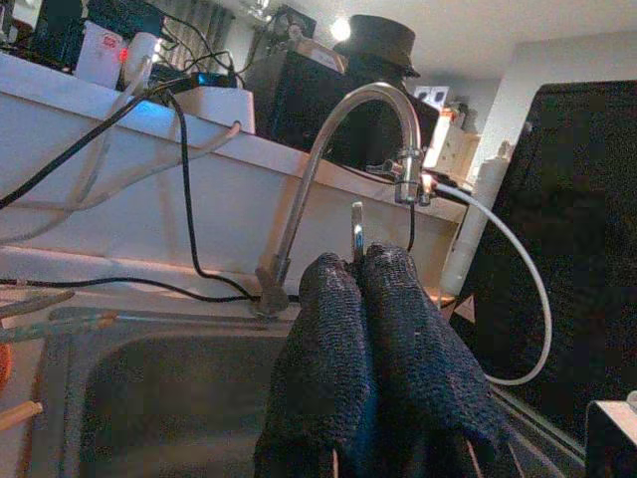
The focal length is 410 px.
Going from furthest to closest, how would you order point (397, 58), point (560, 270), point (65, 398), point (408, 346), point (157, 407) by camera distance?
point (397, 58) → point (560, 270) → point (157, 407) → point (65, 398) → point (408, 346)

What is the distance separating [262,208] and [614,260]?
43.8 cm

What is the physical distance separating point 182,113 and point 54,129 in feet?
0.41

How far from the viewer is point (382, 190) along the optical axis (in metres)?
0.61

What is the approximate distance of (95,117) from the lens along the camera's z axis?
0.40 metres

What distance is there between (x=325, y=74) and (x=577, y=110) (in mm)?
354

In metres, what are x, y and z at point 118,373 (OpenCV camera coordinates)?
(-0.193, 0.125, 0.383)

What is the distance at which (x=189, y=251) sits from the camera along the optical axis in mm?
517

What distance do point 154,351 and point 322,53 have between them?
0.49 m

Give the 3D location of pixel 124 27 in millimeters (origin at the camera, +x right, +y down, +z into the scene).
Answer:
(-214, -235, 435)

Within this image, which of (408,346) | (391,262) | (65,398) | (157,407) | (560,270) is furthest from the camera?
(560,270)

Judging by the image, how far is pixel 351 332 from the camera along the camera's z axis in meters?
0.07

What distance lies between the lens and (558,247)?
20.60 inches

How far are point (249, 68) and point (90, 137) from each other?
1.247ft

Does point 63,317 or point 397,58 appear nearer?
point 63,317

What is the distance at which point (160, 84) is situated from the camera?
17.23 inches

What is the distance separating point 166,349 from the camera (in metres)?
0.44

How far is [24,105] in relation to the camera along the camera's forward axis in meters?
0.38

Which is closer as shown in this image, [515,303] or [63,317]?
[63,317]

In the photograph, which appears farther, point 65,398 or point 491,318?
point 491,318

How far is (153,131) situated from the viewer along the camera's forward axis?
436 mm

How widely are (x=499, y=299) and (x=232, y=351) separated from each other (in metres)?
0.38

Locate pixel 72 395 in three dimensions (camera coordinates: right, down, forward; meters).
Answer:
(-0.192, 0.118, 0.309)
